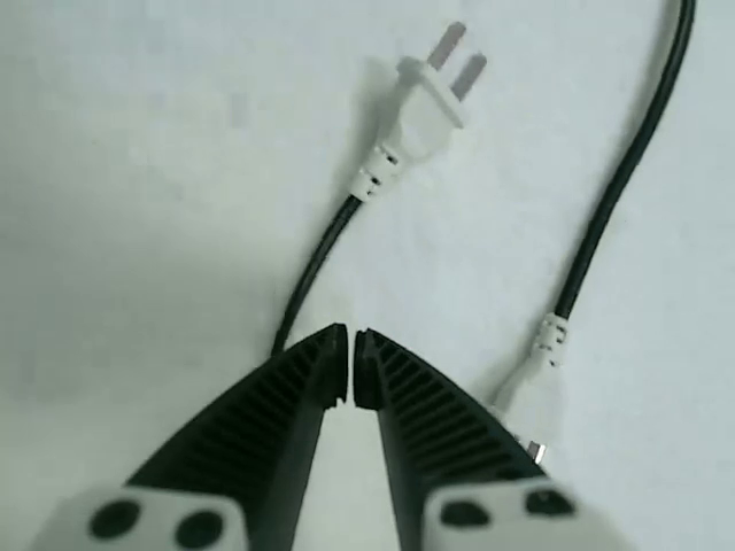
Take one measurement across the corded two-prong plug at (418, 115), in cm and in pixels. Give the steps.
True size ≈ 2.0 cm
Endpoints: (389, 102), (452, 130)
Apparent size = √((452 − 389)² + (130 − 102)²) = 69 px
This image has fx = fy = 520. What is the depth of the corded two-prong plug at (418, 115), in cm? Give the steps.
Distance = focal length × true size ÷ apparent size = 520 × 2.0 ÷ 69 = 15.1 cm
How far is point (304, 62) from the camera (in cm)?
15.6
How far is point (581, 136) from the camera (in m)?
0.167
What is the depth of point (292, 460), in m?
0.097
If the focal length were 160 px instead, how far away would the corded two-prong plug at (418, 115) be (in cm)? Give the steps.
Distance = focal length × true size ÷ apparent size = 160 × 2.0 ÷ 69 = 4.6 cm
